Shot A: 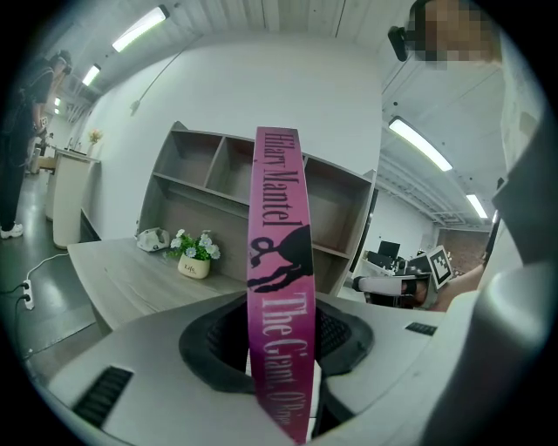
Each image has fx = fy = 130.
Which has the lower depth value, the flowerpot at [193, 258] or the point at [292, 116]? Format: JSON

{"value": "flowerpot at [193, 258]"}

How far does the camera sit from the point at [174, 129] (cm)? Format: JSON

{"value_cm": 43.3}

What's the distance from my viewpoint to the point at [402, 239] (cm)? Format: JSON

{"value_cm": 298.9}

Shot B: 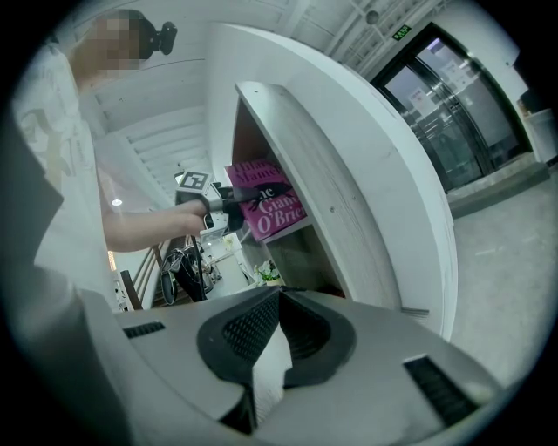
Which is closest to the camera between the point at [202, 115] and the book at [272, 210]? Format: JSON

{"value": "book at [272, 210]"}

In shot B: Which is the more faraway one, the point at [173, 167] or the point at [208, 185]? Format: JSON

{"value": "point at [173, 167]"}

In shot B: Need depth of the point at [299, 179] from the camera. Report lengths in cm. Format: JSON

{"value_cm": 17.8}

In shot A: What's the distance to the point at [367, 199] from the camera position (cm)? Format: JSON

{"value_cm": 43.1}

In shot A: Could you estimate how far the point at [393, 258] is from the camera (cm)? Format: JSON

{"value_cm": 236.5}

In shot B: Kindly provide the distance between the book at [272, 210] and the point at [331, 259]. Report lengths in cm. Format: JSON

{"value_cm": 21.8}

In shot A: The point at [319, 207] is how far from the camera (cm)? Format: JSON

{"value_cm": 55.0}

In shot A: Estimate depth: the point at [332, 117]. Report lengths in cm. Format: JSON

{"value_cm": 55.2}

